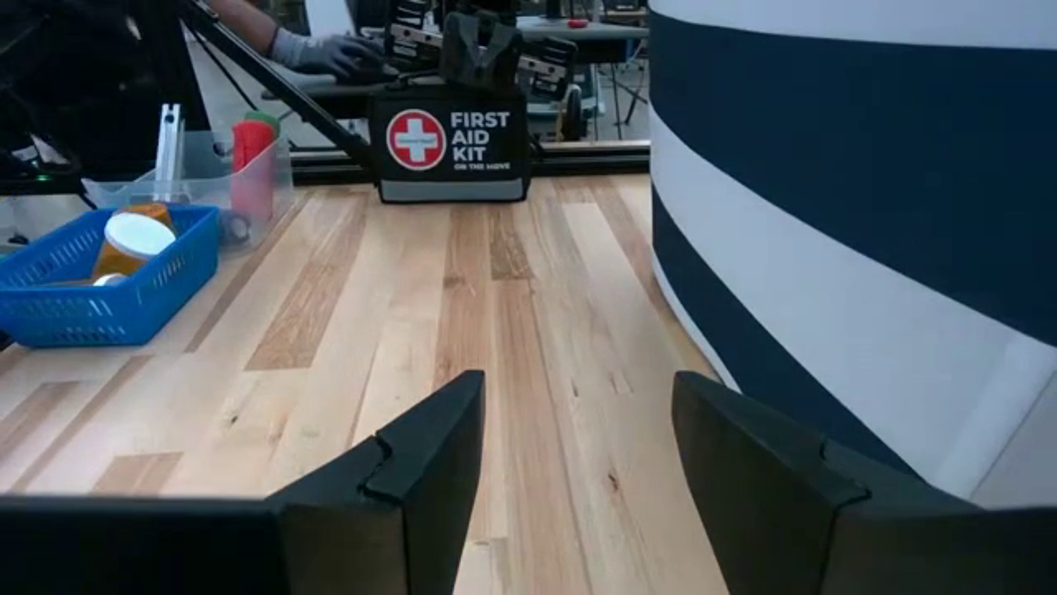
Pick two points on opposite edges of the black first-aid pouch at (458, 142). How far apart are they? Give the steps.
Physical size ≈ 17.7 cm
Edges: (370, 144), (527, 141)
Size in pixels = sqrt((527 - 370)^2 + (144 - 141)^2) = 157 px
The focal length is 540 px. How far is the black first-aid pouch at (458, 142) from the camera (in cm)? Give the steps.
Distance from the camera = focal length * physical size / size in pixels = 540 * 17.7 / 157 = 60.9 cm
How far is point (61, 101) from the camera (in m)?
0.665
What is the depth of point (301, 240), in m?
0.559
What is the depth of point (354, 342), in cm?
39.9
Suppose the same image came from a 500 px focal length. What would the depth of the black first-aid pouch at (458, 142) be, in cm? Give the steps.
Distance from the camera = focal length * physical size / size in pixels = 500 * 17.7 / 157 = 56.4 cm
